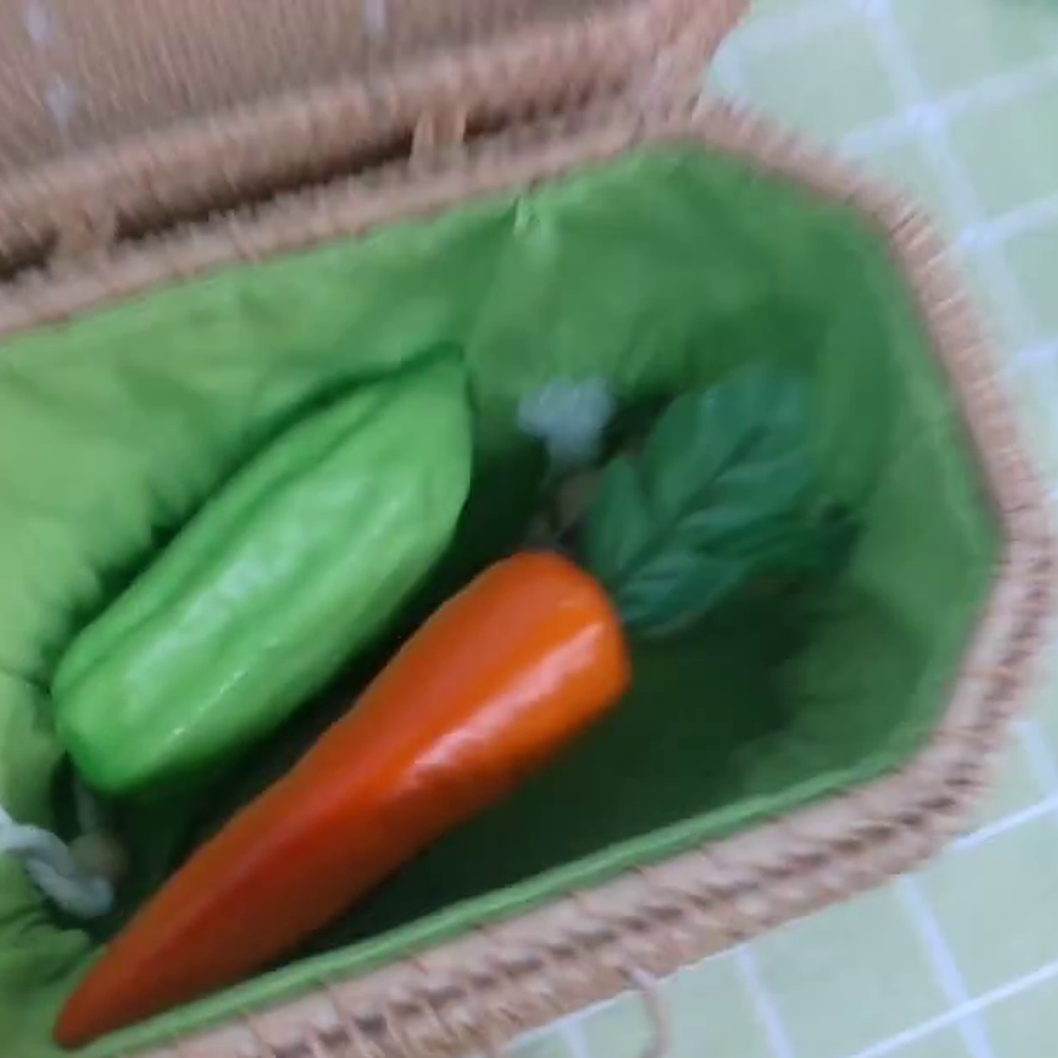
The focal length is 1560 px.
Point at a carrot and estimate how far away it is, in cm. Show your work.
Location: (366, 783)
Opposite edges: (66, 1044), (604, 592)
Span in pixels = sqrt((604 - 66)^2 + (1044 - 592)^2) = 703 px
True span: about 14.3 cm
Depth = focal length * true span / span in pixels = 1560 * 14.3 / 703 = 31.7 cm
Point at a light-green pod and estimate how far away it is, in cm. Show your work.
Location: (262, 573)
Opposite edges: (81, 782), (469, 394)
Span in pixels = sqrt((469 - 81)^2 + (782 - 394)^2) = 549 px
True span: about 12.5 cm
Depth = focal length * true span / span in pixels = 1560 * 12.5 / 549 = 35.5 cm
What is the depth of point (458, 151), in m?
0.320
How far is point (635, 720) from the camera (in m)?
0.407
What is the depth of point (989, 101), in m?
0.460
